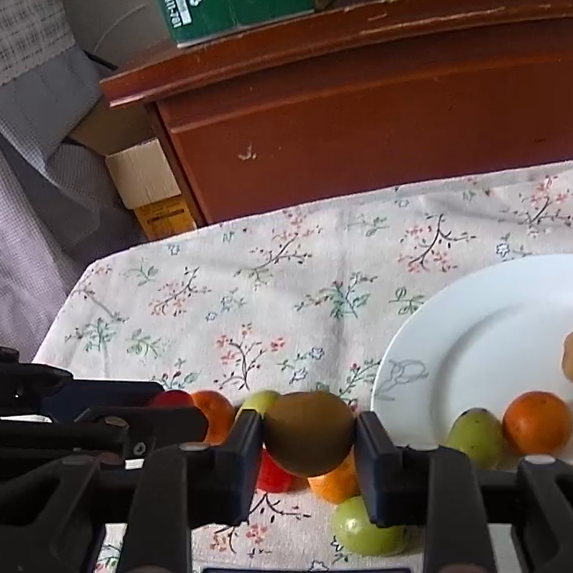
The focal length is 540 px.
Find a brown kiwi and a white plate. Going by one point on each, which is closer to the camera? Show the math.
Brown kiwi: pixel (306, 425), depth ≈ 13.6 cm
White plate: pixel (485, 341), depth ≈ 28.6 cm
Depths: 13.6 < 28.6
Closer to the camera: brown kiwi
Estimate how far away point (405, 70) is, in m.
0.350
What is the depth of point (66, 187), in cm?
55.7
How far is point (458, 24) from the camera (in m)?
0.309
